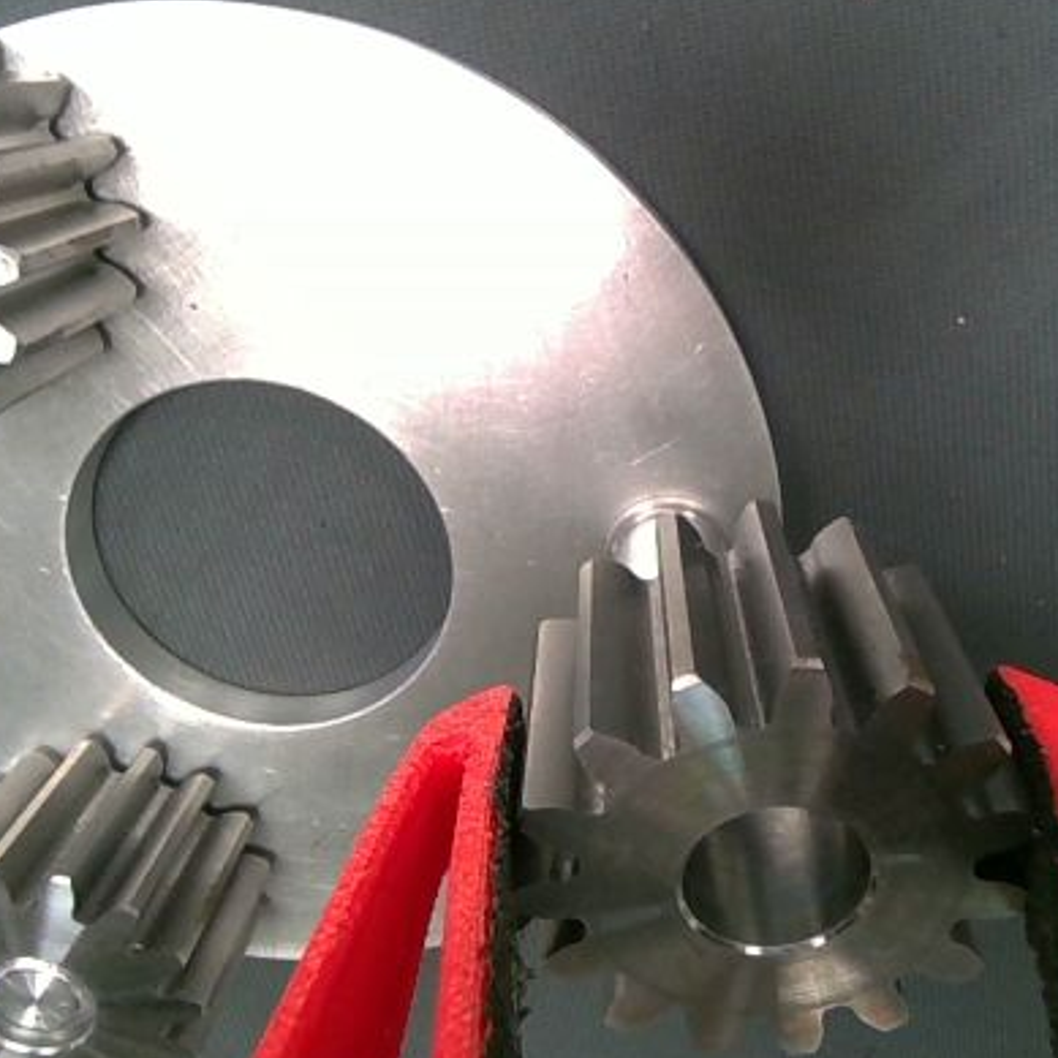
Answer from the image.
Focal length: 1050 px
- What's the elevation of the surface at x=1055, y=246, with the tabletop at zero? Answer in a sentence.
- Relative to the tabletop, the height of the surface at x=1055, y=246 is 0.0 cm.
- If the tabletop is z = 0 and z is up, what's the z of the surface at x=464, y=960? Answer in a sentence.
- The surface at x=464, y=960 is 8.1 cm above the tabletop.
